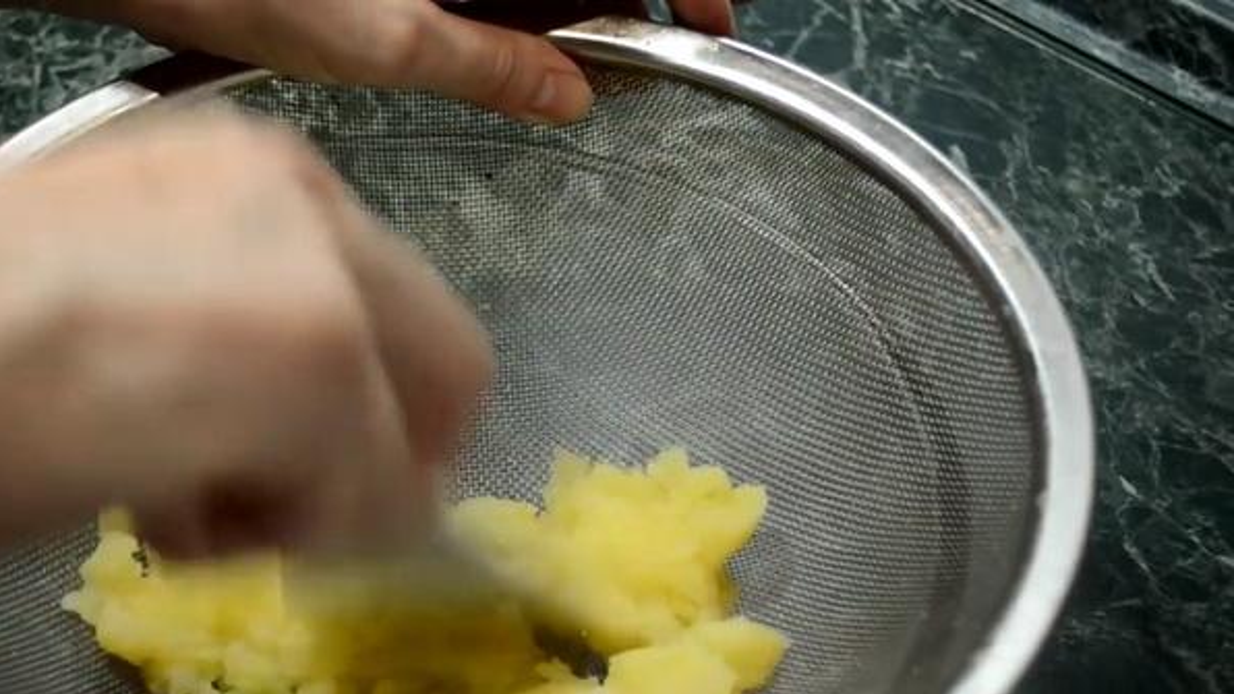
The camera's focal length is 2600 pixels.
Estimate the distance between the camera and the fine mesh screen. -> 0.530 m
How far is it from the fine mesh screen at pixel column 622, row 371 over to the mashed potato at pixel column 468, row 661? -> 0.093 m
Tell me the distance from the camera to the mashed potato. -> 0.461 m
